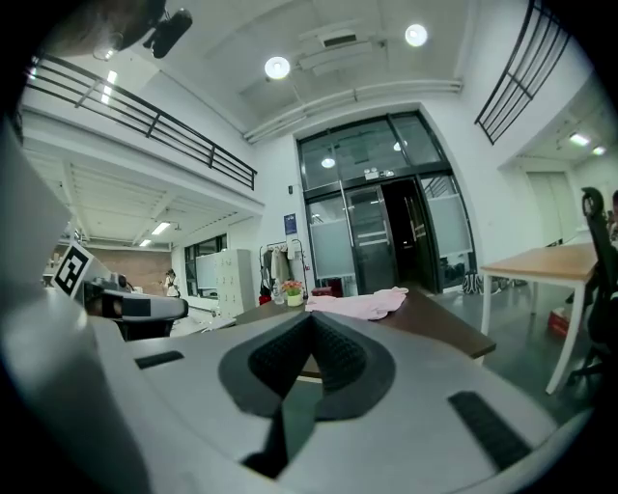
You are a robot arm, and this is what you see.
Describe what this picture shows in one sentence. A fisheye view past a grey and black gripper shows a dark table with pink fabric and a small flower arrangement on it, in a high-ceilinged white room with glass doors, railings above and a wooden-topped table to the right.
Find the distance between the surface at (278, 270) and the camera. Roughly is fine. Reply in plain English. 2.6 metres.
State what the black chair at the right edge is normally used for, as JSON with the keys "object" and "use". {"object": "chair", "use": "sitting on, for example while working at a desk"}
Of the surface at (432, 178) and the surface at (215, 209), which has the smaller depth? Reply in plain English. The surface at (432, 178) is the nearer one.
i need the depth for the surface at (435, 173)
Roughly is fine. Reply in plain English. The camera is 2.4 metres from the surface at (435, 173).
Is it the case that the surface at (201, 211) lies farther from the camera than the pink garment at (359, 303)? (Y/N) Y
